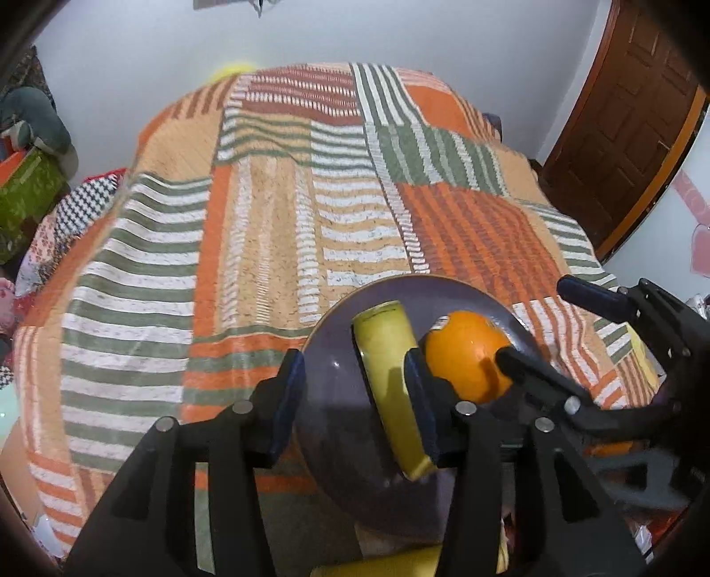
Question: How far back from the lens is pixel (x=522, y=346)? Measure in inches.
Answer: 7.4 in, roughly.

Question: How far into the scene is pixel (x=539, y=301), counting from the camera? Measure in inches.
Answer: Roughly 8.7 in from the viewpoint.

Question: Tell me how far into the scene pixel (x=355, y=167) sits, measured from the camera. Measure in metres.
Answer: I'd say 0.296 m.

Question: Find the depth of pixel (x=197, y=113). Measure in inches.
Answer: Its depth is about 10.7 in.

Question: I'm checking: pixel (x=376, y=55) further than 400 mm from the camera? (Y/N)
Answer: Y.

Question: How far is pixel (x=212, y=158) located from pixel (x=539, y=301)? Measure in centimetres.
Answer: Around 37.8 cm, point to point.

